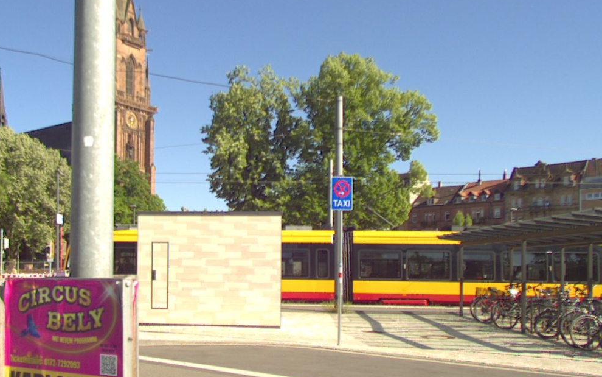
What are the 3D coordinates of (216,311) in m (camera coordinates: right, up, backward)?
(-2.09, -2.99, -14.93)

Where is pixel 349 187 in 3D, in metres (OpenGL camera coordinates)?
(0.91, 0.01, -12.19)

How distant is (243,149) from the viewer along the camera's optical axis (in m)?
53.7

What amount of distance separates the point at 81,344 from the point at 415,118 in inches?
1880

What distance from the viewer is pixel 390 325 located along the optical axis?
17179mm

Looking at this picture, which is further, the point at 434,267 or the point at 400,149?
the point at 400,149

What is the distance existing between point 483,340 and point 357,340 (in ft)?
9.31

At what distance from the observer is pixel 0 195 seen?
5483 cm

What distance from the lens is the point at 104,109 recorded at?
253 cm

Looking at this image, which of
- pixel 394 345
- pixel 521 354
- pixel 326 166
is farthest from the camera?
pixel 326 166

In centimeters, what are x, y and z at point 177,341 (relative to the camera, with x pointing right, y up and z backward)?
(-245, -298, -1177)

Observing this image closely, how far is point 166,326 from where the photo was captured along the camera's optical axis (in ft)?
48.6

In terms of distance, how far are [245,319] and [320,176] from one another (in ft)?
129

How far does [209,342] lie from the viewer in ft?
39.0

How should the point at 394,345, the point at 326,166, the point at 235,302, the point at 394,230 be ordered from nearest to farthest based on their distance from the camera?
the point at 394,345 < the point at 235,302 < the point at 394,230 < the point at 326,166

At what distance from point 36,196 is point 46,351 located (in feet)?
189

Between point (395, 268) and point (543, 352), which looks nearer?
point (543, 352)

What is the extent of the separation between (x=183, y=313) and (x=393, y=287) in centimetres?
1382

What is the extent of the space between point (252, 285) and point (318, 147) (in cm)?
3916

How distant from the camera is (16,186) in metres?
63.0

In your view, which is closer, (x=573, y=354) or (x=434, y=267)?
(x=573, y=354)

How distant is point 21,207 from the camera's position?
5973 cm

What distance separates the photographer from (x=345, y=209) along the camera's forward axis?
39.6 ft
